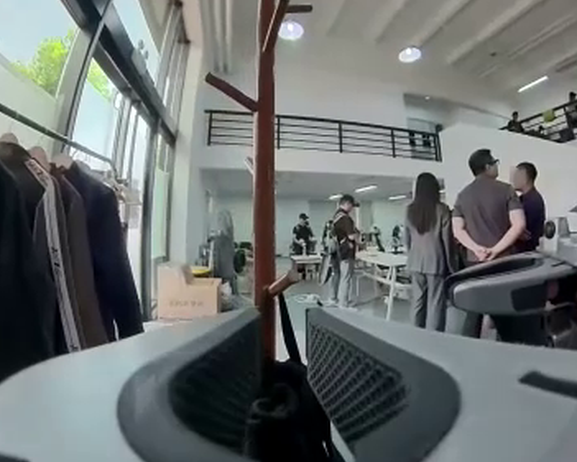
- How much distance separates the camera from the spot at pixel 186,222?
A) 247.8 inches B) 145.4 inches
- B) 145.4 inches
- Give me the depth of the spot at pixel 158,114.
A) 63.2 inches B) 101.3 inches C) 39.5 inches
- B) 101.3 inches
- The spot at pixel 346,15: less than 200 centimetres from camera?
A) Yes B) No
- B) No
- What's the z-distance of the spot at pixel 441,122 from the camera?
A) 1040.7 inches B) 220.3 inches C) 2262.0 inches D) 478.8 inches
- B) 220.3 inches
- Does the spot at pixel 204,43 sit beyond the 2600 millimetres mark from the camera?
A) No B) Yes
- B) Yes
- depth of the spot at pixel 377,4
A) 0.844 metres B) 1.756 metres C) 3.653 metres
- C) 3.653 metres
